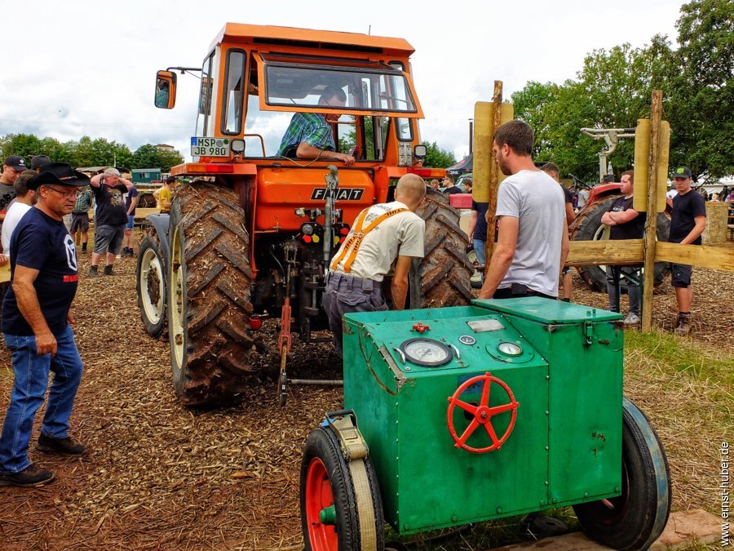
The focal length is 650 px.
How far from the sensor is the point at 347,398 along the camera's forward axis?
282 centimetres

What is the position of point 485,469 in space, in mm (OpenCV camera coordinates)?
(434, 711, 2367)

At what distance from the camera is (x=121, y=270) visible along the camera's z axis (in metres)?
11.5

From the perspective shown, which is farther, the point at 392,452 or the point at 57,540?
the point at 57,540

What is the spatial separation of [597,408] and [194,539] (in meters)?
1.94

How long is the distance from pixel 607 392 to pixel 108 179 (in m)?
9.66

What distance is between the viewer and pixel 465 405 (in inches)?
89.3

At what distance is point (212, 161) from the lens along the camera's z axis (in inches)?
186

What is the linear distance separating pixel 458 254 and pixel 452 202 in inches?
236

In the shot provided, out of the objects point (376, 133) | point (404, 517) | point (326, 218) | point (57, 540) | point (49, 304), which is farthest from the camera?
point (376, 133)

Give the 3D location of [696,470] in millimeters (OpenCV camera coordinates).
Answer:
(1865, 1102, 3656)

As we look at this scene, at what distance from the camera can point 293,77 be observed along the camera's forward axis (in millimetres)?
4676

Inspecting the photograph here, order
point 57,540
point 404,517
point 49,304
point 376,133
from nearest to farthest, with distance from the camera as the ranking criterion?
point 404,517 → point 57,540 → point 49,304 → point 376,133

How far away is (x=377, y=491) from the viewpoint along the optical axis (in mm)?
2287

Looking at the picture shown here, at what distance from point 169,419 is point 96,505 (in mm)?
1084

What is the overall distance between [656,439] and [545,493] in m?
0.57

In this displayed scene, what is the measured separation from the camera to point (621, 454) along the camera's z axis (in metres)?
2.54

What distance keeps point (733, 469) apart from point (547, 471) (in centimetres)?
191

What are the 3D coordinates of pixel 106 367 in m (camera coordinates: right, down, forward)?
(-2.28, 0.81, 5.67)

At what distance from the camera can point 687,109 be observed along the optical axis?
3159 cm

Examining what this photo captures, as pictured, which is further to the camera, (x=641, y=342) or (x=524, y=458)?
(x=641, y=342)

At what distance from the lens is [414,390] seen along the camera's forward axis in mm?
2264

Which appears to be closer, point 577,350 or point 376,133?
point 577,350
